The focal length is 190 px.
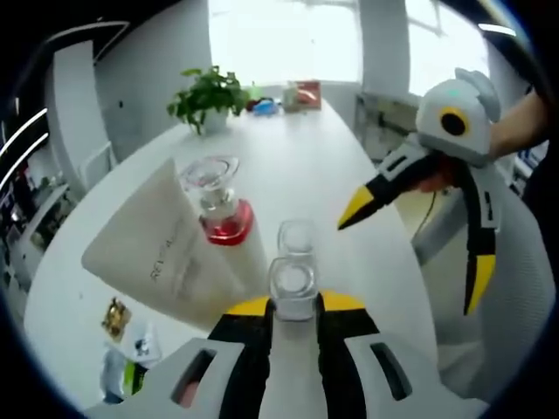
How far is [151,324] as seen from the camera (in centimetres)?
16.6

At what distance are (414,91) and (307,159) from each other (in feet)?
7.750

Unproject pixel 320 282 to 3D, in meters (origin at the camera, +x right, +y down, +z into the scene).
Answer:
(0.047, 0.092, 0.218)

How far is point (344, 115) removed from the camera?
193.5 centimetres

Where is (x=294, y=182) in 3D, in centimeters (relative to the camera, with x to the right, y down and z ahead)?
(2.3, -5.5, 39.4)

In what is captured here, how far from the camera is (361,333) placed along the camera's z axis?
0.191 ft

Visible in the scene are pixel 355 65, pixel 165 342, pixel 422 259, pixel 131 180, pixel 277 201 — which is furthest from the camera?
pixel 355 65

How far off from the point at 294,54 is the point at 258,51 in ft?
1.361

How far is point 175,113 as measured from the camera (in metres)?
0.673

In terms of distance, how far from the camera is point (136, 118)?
6.441ft

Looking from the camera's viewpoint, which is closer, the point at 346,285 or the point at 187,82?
the point at 346,285

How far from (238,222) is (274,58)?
228.1 cm

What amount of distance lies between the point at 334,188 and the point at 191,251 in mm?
328

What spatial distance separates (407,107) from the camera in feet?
5.076

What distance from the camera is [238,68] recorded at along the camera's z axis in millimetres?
1691

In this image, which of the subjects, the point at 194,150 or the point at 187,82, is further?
the point at 187,82

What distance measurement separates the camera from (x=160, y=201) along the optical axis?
0.065m
